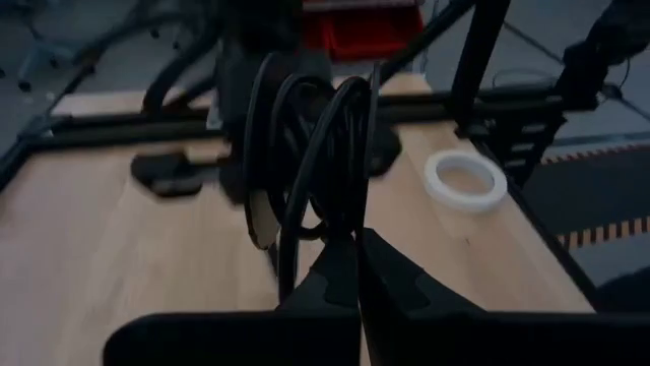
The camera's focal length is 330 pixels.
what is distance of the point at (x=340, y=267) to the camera Approx. 7.5 centimetres.
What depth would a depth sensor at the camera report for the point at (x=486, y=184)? Approx. 47.1 centimetres.
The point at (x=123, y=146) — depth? Approx. 54.2 centimetres.
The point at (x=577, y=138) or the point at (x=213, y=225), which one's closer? The point at (x=213, y=225).
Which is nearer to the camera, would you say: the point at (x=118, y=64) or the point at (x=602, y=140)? The point at (x=602, y=140).
